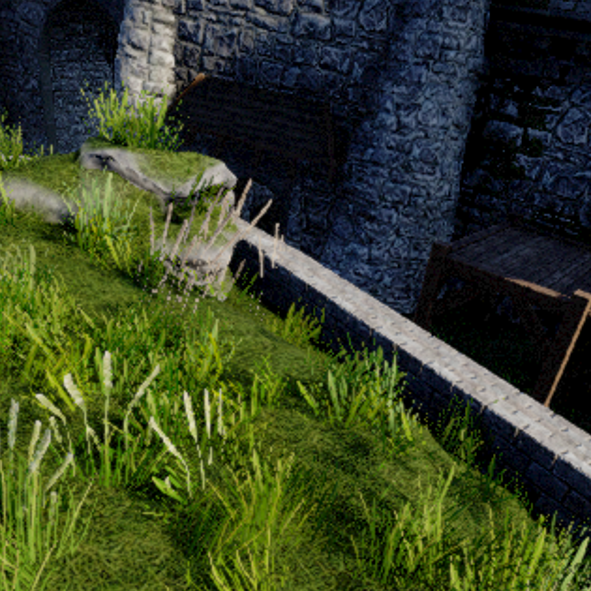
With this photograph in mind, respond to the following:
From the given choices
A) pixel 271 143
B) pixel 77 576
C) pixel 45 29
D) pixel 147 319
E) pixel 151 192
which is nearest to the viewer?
pixel 77 576

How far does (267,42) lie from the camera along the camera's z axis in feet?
57.6

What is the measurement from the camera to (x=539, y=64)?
15795 mm

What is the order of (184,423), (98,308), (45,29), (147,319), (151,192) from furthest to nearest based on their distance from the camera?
(45,29) > (151,192) > (98,308) > (147,319) > (184,423)

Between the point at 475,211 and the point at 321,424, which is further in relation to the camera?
the point at 475,211

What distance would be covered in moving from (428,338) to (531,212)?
12.1 metres

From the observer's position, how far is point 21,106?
27958 millimetres

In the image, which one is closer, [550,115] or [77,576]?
[77,576]

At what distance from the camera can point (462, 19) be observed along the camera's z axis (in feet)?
48.8

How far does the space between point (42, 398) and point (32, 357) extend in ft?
4.93

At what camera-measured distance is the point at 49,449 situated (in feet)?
12.5

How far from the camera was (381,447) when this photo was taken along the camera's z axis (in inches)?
171

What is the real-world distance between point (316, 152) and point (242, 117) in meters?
2.59

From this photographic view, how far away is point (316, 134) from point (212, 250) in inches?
407

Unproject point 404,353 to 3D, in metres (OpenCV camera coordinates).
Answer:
(1.06, 0.60, 5.84)

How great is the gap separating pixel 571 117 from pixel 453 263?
599 centimetres

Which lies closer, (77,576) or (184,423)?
(77,576)

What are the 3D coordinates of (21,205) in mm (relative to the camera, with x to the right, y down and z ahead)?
(-3215, -994, 7356)

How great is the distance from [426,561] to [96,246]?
5.09 meters

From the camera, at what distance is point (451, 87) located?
15360 mm

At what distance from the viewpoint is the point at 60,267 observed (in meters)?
6.41

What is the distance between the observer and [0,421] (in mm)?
4019

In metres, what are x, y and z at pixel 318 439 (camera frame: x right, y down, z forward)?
(0.17, 1.09, 4.34)
